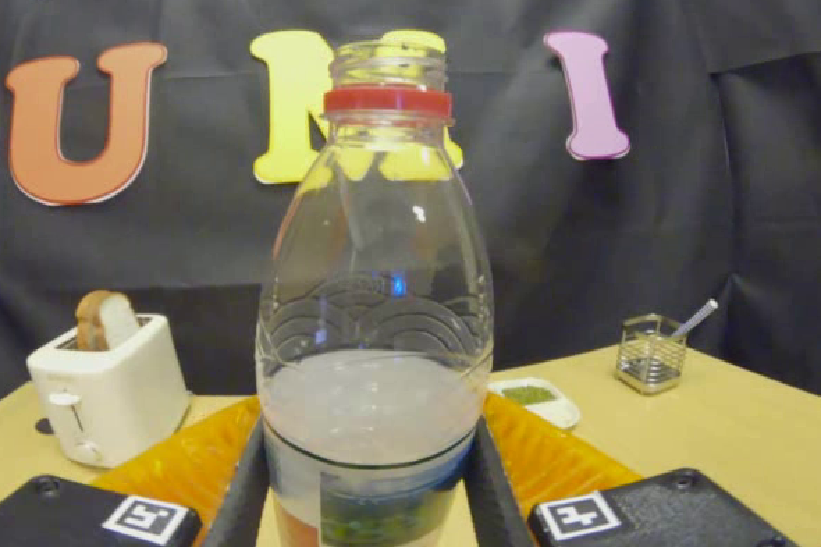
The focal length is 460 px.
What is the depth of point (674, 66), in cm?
86.2
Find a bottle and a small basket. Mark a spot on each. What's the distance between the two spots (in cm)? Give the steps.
Bottle: at (377, 290), depth ≈ 9.3 cm
Small basket: at (649, 359), depth ≈ 51.7 cm
Gap in the image plane ≈ 44.2 cm
Depth gap = 51.7 - 9.3 = 42.4 cm
Distance = √(gap in the image plane² + depth gap²) = √(44.2² + 42.4²) = 61.2 cm
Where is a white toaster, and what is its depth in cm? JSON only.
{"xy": [110, 390], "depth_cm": 38.1}
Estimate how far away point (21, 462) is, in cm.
35.6
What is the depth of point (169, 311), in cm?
65.3
